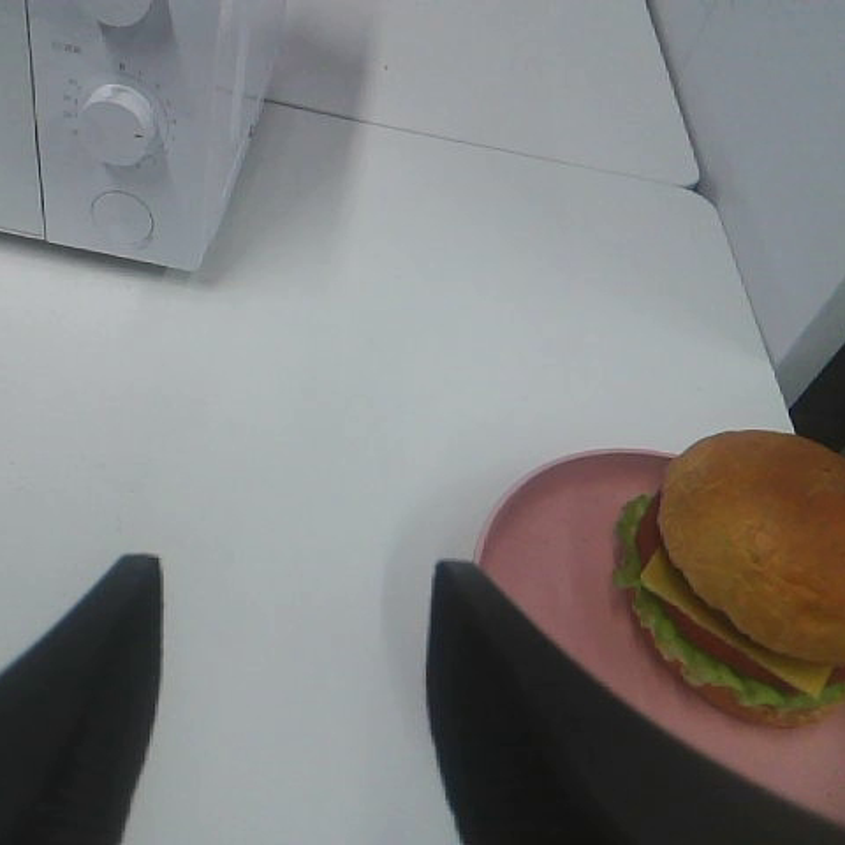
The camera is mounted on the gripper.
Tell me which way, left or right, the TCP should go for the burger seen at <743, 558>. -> right
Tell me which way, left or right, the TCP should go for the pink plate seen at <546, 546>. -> right
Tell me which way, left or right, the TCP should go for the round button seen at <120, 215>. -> left
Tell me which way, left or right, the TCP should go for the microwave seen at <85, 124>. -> left
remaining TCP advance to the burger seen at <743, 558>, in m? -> about 0.210 m
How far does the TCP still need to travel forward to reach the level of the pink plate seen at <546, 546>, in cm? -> about 26.7 cm
